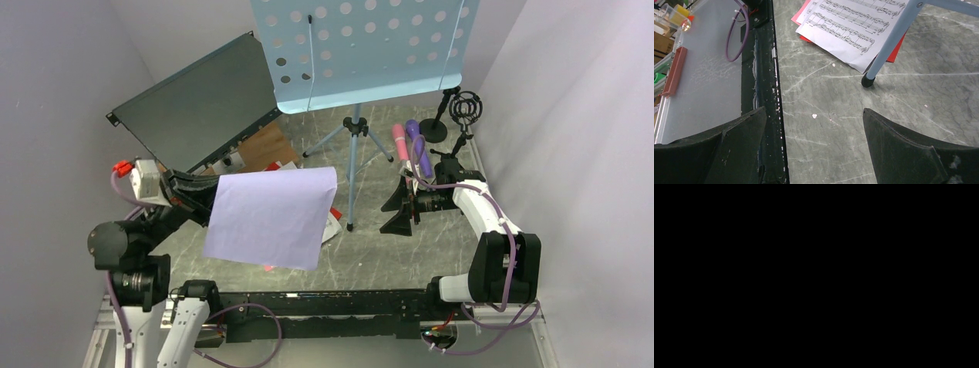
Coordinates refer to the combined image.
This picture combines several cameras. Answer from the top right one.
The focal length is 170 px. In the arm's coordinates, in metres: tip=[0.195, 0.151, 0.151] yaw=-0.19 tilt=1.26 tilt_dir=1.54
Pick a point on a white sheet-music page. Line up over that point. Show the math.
White sheet-music page: pixel (846, 27)
Spot straight below the gripper: (856, 130)
Offset right in the picture: about -0.004 m
Offset up in the picture: about 0.204 m
Picture right, in the arm's axes = (cos(yaw), sin(yaw)) = (cos(-0.19), sin(-0.19)) = (0.982, -0.189)
Picture up, in the arm's axes = (-sin(yaw), cos(yaw)) = (0.189, 0.982)
Move = offset right * picture right + offset up * picture up = -0.004 * (0.982, -0.189) + 0.204 * (0.189, 0.982) = (0.035, 0.201) m
Goal = tip + move = (0.195, 0.151) + (0.035, 0.201) = (0.230, 0.352) m
Distance to move = sqrt(0.035^2 + 0.201^2) = 0.204 m
Lined up before the move (within 0.02 m)? 0.204 >= 0.02, so no
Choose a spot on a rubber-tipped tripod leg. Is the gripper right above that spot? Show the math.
Rubber-tipped tripod leg: pixel (889, 45)
Spot straight below the gripper: (856, 130)
Offset right in the picture: about 0.070 m
Offset up in the picture: about 0.083 m
Picture right, in the arm's axes = (cos(yaw), sin(yaw)) = (cos(-0.19), sin(-0.19)) = (0.982, -0.189)
Picture up, in the arm's axes = (-sin(yaw), cos(yaw)) = (0.189, 0.982)
Move = offset right * picture right + offset up * picture up = 0.070 * (0.982, -0.189) + 0.083 * (0.189, 0.982) = (0.084, 0.068) m
Goal = tip + move = (0.195, 0.151) + (0.084, 0.068) = (0.279, 0.219) m
Distance to move = sqrt(0.084^2 + 0.068^2) = 0.108 m
Lined up (within 0.02 m)? 0.108 >= 0.02, so no
